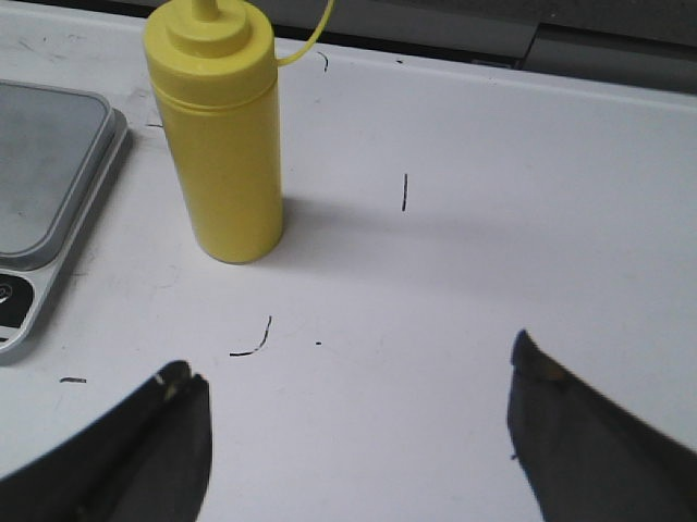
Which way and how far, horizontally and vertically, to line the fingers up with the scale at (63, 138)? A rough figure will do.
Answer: Left: 0.20 metres, up: 0.01 metres.
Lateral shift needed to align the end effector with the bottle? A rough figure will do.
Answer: Left: 0.06 metres.
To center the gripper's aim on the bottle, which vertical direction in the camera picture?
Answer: Up.
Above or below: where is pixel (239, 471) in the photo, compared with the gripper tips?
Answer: Below.
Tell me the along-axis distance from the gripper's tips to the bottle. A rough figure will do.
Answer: 0.16 metres.
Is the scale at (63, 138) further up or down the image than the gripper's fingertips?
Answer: Up.
